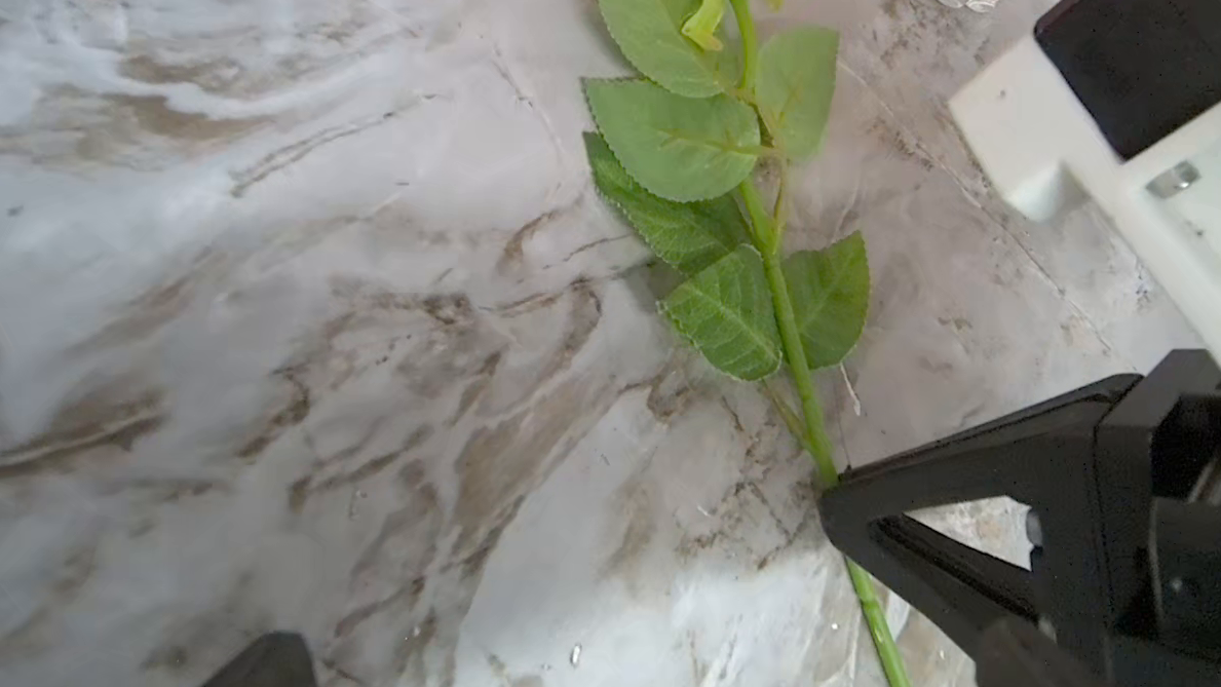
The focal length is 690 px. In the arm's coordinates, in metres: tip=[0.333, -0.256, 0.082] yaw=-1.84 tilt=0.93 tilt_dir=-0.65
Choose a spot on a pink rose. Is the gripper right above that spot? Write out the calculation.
Pink rose: pixel (767, 223)
Where the gripper would land: (500, 622)
Offset right in the picture: about 0.072 m
Offset up in the picture: about 0.101 m
Picture right, in the arm's axes = (cos(yaw), sin(yaw)) = (cos(-1.84), sin(-1.84)) = (-0.266, -0.964)
Picture up, in the arm's axes = (-sin(yaw), cos(yaw)) = (0.964, -0.266)
Move = offset right * picture right + offset up * picture up = 0.072 * (-0.266, -0.964) + 0.101 * (0.964, -0.266) = (0.078, -0.096) m
Goal = tip + move = (0.333, -0.256) + (0.078, -0.096) = (0.411, -0.352) m
Length of the move = sqrt(0.078^2 + (-0.096)^2) = 0.124 m
Lined up (within 0.02 m)? 0.124 >= 0.02, so no
